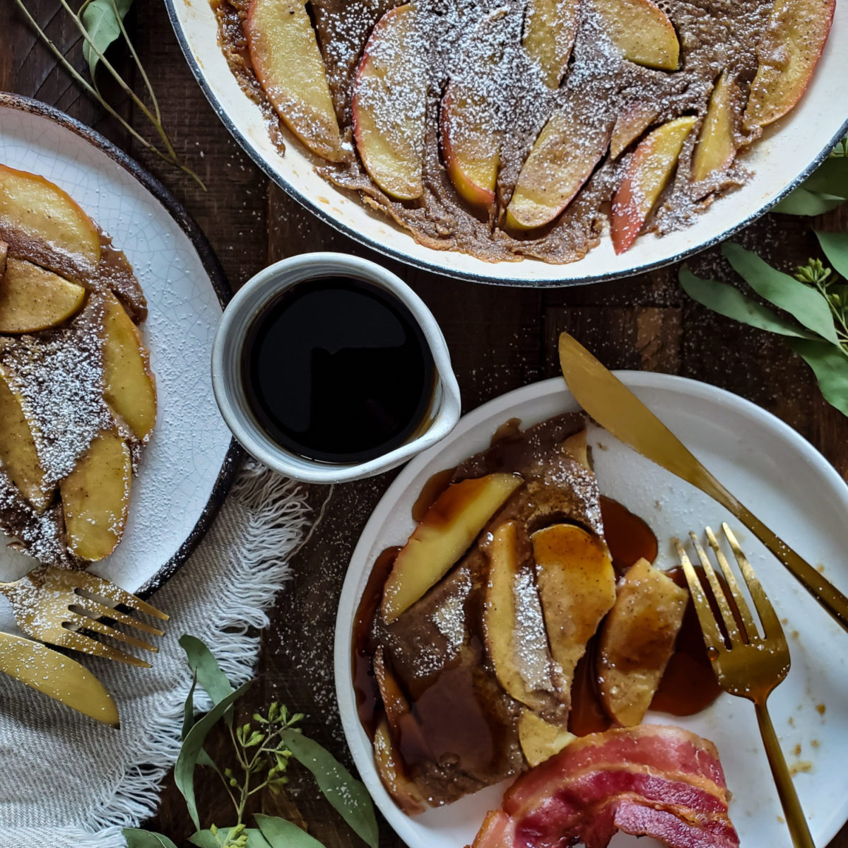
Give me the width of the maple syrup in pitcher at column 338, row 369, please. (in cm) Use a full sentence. The maple syrup in pitcher at column 338, row 369 measures 6.8 centimetres across.
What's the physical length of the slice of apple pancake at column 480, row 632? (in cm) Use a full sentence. The actual length of the slice of apple pancake at column 480, row 632 is close to 15.2 centimetres.
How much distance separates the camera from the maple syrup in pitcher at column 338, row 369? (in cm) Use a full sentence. The distance from the camera to the maple syrup in pitcher at column 338, row 369 is 39.9 centimetres.
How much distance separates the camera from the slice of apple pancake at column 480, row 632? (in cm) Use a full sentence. From the lens, the slice of apple pancake at column 480, row 632 is about 42.0 centimetres away.
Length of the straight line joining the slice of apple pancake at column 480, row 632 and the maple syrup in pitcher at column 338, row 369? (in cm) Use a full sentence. distance from the slice of apple pancake at column 480, row 632 to the maple syrup in pitcher at column 338, row 369 is roughly 10.9 centimetres
